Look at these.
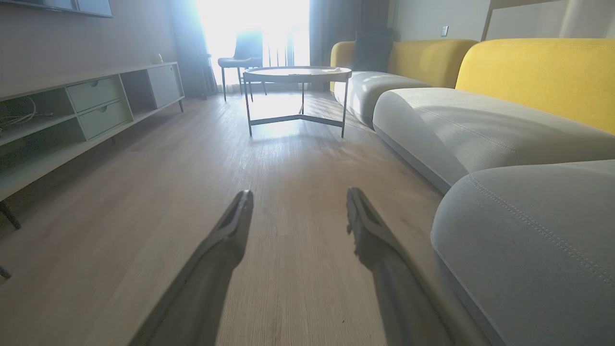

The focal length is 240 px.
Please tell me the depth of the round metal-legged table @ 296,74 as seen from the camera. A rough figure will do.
5 feet.
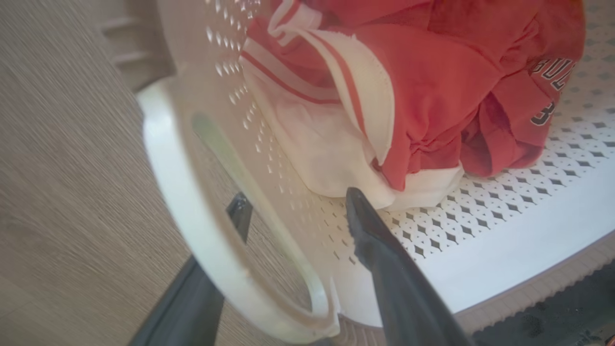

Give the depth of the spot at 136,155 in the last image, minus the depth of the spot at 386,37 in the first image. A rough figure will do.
-9 feet.
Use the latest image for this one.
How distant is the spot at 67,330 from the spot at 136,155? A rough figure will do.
1 foot.
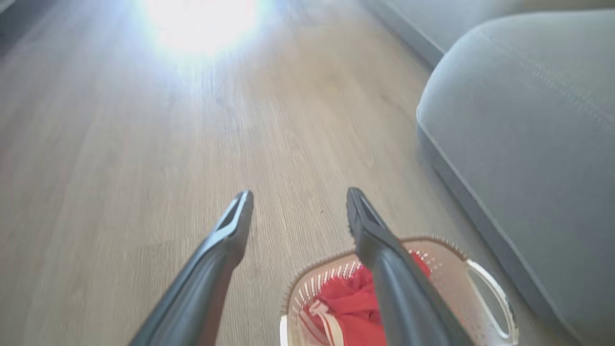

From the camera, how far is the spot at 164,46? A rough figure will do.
4 feet.
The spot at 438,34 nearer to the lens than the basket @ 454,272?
No.
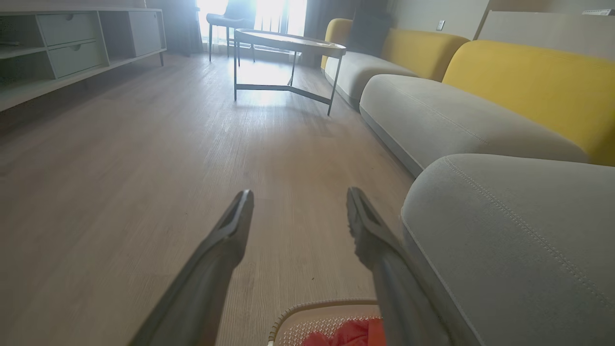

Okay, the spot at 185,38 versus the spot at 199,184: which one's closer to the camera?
The spot at 199,184.
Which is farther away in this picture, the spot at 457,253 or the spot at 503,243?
The spot at 457,253.
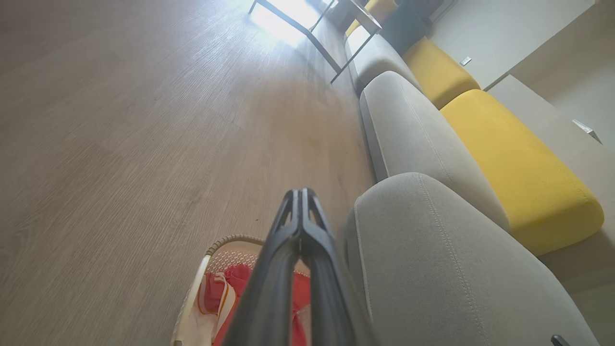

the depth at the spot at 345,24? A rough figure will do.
9 feet.
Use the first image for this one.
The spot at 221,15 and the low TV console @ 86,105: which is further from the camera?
The spot at 221,15.
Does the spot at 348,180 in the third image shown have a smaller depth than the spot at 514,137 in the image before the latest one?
Yes.
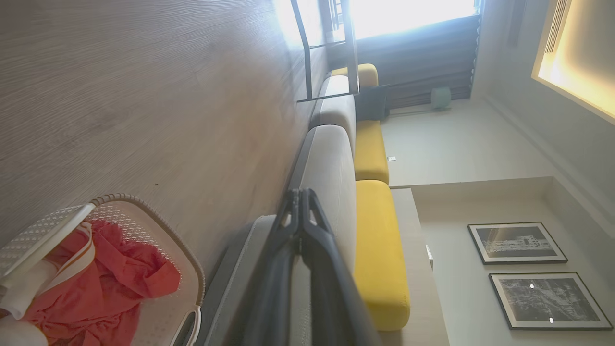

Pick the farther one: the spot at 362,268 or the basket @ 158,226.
The spot at 362,268.
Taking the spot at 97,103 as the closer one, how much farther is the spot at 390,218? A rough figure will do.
5 feet.
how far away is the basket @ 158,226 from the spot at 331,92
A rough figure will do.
7 feet.
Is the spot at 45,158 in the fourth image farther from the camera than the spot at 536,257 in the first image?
Yes.
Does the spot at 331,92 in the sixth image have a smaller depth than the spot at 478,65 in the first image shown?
No.
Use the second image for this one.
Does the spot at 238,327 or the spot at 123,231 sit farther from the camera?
The spot at 238,327.
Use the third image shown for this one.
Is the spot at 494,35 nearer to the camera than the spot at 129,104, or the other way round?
The spot at 494,35.
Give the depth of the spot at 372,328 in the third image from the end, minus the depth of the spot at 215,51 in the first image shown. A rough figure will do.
-9 feet.
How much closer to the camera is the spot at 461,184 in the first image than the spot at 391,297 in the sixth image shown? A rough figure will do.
3 feet.
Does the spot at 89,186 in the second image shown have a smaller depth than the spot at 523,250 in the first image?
Yes.
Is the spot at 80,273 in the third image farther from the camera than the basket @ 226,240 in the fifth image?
Yes.
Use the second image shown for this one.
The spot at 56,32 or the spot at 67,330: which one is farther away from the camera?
The spot at 67,330.
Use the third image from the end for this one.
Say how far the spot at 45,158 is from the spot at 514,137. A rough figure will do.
6 feet.
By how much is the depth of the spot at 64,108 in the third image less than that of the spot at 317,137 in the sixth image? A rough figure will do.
3 feet.
